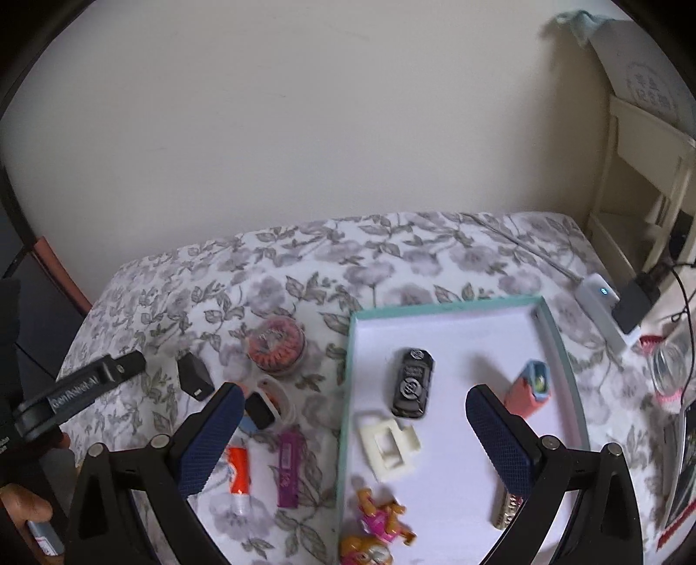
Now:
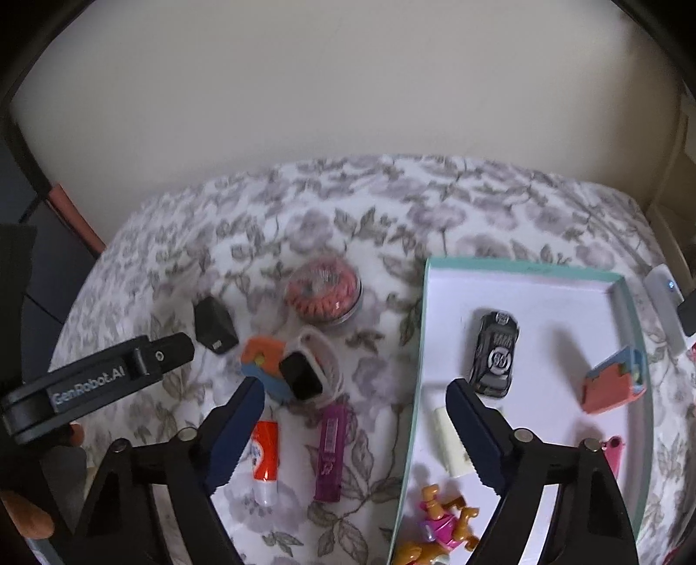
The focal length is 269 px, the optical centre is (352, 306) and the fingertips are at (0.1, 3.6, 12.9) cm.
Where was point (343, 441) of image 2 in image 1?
[296, 460]
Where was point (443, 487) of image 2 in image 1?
[377, 492]
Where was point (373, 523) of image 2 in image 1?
[326, 526]
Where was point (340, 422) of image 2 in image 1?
[293, 446]
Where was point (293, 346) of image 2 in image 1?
[252, 389]
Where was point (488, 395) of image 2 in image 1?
[407, 417]
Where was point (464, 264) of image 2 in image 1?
[387, 313]
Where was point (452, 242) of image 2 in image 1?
[380, 295]
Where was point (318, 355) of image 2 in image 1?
[272, 395]
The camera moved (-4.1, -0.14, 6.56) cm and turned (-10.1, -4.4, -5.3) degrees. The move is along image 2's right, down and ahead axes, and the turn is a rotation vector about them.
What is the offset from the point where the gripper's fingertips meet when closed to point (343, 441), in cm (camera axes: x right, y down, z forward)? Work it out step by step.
In image 1: (296, 460)
Lens distortion: too large to triangulate
Depth ≈ 19.0 cm
Right of the camera ≈ -0.7 cm
Down from the camera ≈ 10.4 cm
From the fingertips = (right, down, depth) − fingertips = (-0.7, 10.4, 19.0) − (0.1, 3.6, 12.9) = (-0.8, 6.8, 6.1) cm
Would the fingertips close on that exact spot? no
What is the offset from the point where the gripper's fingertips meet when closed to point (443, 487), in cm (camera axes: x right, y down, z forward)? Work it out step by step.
In image 1: (377, 492)
Lens distortion: too large to triangulate
Depth ≈ 15.8 cm
Right of the camera ≈ 6.7 cm
Down from the camera ≈ 13.4 cm
From the fingertips = (right, down, depth) − fingertips = (6.7, 13.4, 15.8) − (0.1, 3.6, 12.9) = (6.6, 9.8, 2.9) cm
Would the fingertips close on that exact spot? no
